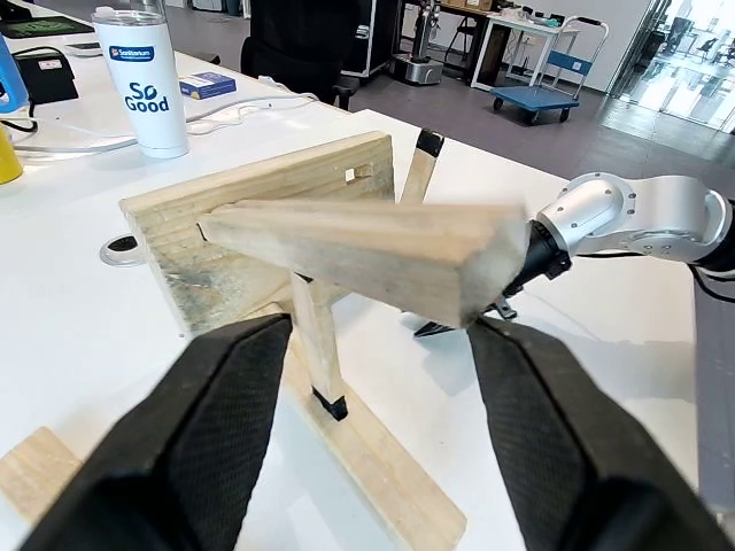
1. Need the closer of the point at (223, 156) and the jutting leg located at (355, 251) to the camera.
the jutting leg located at (355, 251)
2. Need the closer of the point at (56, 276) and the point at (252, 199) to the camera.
the point at (252, 199)
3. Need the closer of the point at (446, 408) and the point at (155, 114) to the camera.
the point at (446, 408)
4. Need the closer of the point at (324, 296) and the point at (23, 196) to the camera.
the point at (324, 296)
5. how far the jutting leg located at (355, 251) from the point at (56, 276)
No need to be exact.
39 cm
